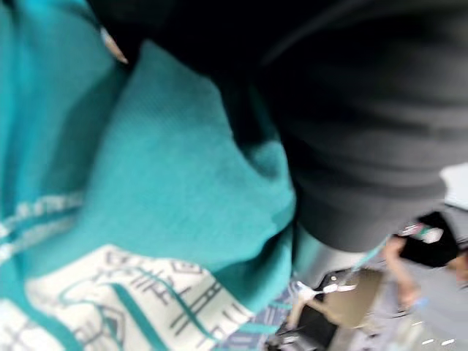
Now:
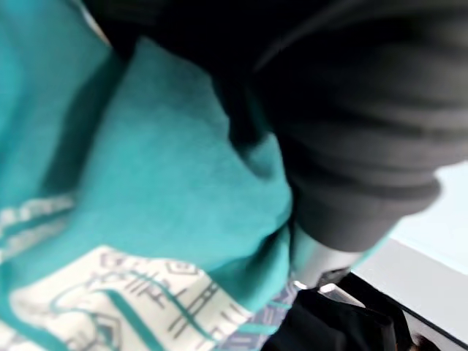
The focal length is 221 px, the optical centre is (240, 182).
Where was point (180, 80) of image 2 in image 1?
moved
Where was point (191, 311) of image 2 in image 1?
moved
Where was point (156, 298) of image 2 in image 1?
moved
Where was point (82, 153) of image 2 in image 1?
moved
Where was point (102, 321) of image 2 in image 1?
moved
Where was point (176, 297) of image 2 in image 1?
moved
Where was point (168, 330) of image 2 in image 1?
moved
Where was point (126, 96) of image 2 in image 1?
moved
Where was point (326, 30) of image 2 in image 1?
on the gripper
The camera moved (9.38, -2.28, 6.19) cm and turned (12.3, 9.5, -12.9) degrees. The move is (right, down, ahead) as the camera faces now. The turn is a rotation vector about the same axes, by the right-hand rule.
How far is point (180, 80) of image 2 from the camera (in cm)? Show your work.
Same point in image 1: it moved, so can't triangulate
Depth ≈ 7.7 cm
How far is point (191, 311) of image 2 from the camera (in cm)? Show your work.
Same point in image 1: it moved, so can't triangulate
Depth ≈ 9.1 cm
